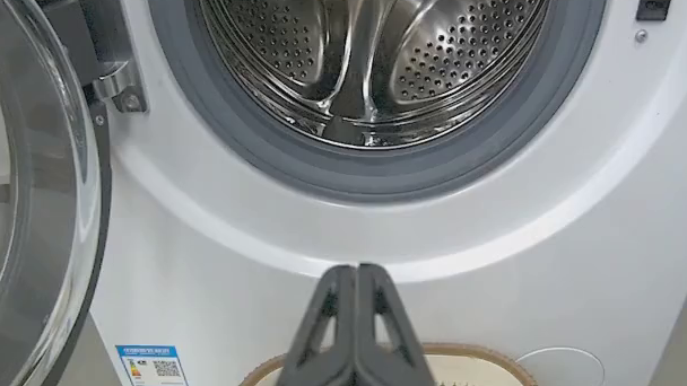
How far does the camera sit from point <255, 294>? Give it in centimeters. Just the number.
54.9
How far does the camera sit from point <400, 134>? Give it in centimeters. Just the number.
51.0
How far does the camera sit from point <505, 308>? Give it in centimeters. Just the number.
53.2
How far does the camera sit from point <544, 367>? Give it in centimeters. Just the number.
57.1
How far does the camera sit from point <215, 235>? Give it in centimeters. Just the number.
52.0
